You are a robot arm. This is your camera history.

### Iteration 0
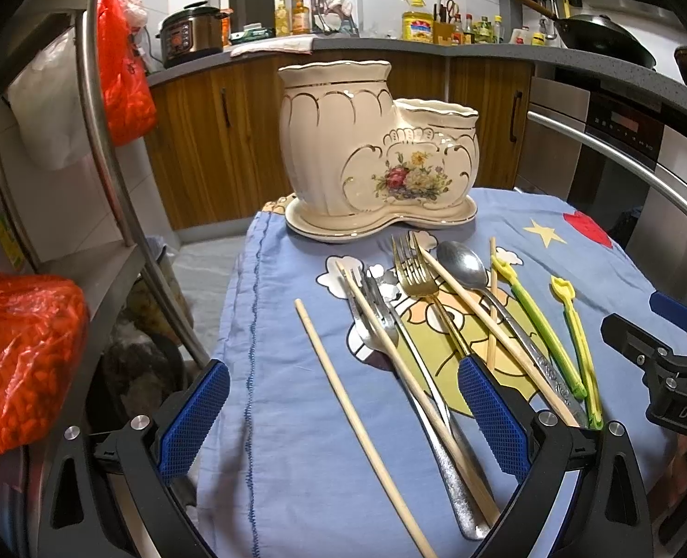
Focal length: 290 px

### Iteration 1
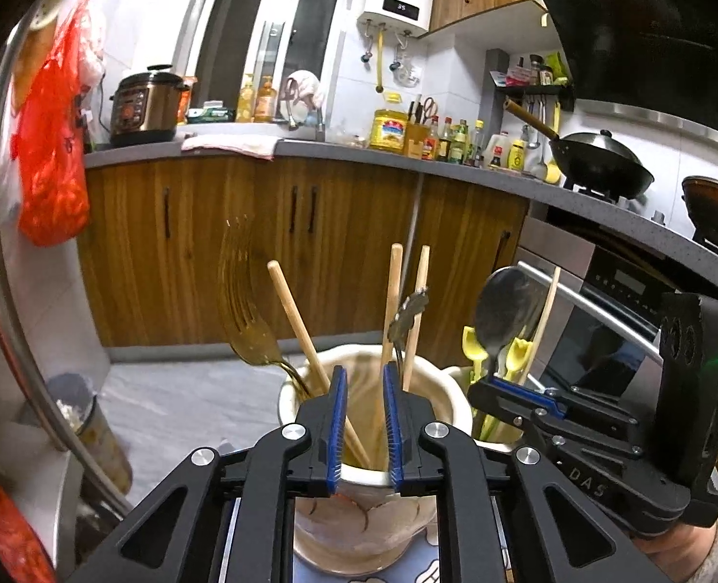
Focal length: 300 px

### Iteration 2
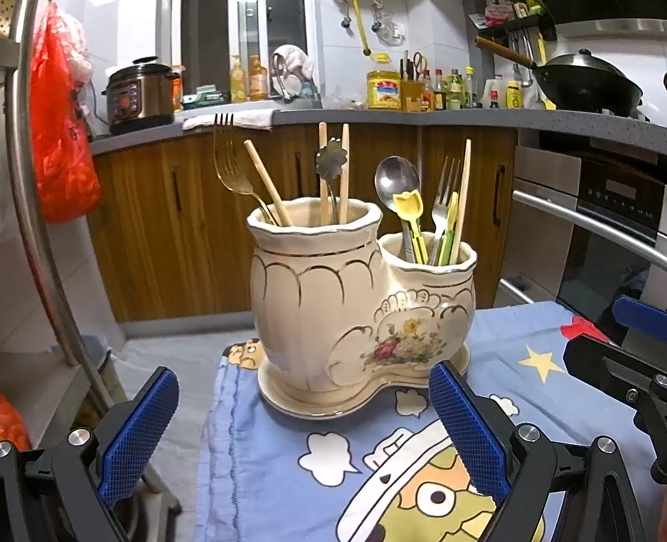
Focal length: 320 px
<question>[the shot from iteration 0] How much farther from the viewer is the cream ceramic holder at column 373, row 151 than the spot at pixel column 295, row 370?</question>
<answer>1.1 inches</answer>
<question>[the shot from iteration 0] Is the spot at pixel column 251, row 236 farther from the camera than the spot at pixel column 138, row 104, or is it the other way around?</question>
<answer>The spot at pixel column 138, row 104</answer>
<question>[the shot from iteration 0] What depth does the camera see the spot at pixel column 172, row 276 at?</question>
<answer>28.0 inches</answer>
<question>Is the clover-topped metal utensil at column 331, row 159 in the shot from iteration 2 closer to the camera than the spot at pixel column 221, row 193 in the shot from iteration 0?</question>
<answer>Yep</answer>
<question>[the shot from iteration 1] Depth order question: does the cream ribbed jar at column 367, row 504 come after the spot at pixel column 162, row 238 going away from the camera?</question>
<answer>Nope</answer>
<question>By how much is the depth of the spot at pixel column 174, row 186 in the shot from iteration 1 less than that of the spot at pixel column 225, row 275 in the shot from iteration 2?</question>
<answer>14.4 inches</answer>
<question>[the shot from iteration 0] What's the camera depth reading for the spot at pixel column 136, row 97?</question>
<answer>21.7 inches</answer>
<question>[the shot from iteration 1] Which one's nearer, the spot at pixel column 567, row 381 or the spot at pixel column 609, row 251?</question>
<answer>The spot at pixel column 609, row 251</answer>
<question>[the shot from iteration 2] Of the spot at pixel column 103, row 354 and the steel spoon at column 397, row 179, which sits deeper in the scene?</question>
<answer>The spot at pixel column 103, row 354</answer>
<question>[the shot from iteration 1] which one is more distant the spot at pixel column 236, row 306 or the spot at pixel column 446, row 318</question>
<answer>The spot at pixel column 446, row 318</answer>
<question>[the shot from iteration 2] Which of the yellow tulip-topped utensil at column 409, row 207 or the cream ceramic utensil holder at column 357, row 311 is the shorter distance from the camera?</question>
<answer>The cream ceramic utensil holder</answer>
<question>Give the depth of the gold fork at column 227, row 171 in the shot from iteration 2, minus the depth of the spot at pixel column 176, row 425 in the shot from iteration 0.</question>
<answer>5.3 inches</answer>
